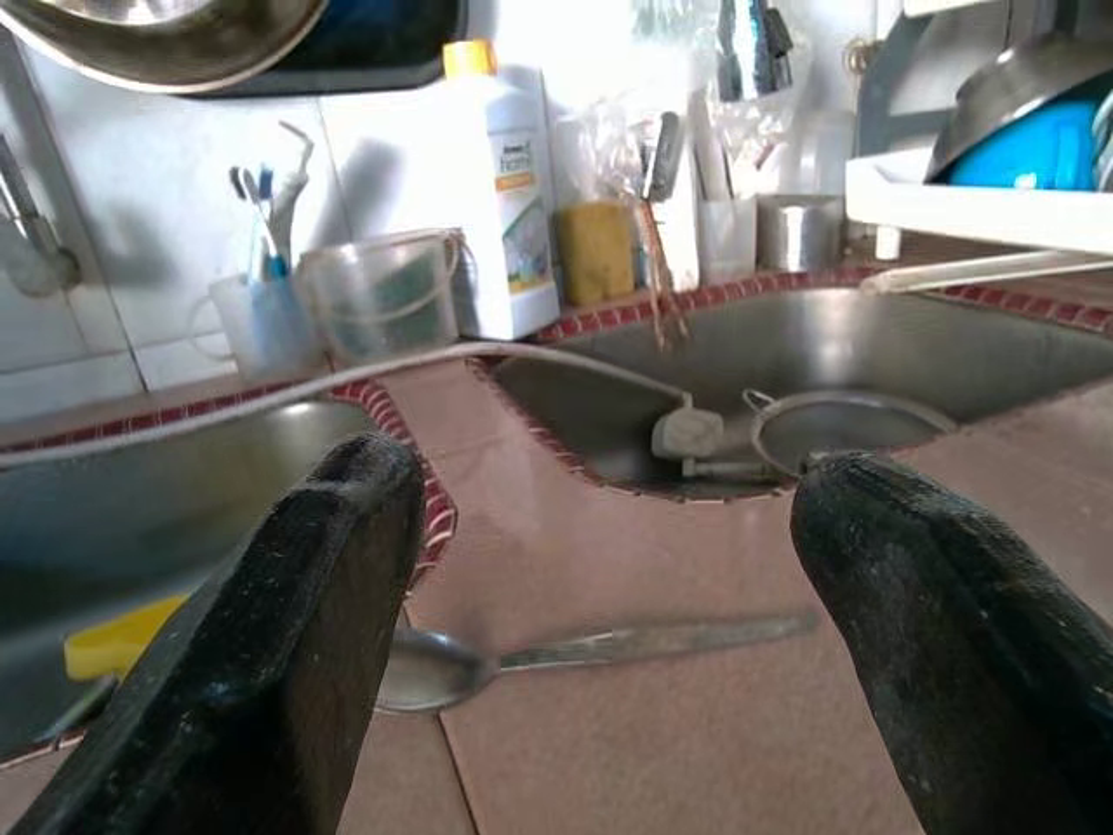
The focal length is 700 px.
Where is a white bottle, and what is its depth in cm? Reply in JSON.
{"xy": [508, 300], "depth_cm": 56.7}
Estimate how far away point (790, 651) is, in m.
0.23
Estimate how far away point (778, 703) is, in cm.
21.0
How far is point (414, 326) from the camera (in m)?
0.53
